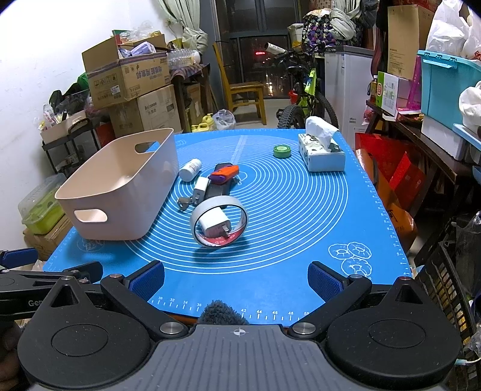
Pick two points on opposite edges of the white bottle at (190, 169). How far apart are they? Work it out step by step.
Physical size ≈ 6.6 cm
Edges: (181, 179), (200, 160)
Size in pixels = √((200 − 181)² + (179 − 160)²) = 27 px
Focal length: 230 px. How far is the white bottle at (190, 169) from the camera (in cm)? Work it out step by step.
Distance = focal length × physical size / size in pixels = 230 × 6.6 / 27 = 56.2 cm
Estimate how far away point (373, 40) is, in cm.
141.0
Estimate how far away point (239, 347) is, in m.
0.050
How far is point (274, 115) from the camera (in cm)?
248.4
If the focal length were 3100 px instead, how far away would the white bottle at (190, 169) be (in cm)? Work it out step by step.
Distance = focal length × physical size / size in pixels = 3100 × 6.6 / 27 = 757.8 cm
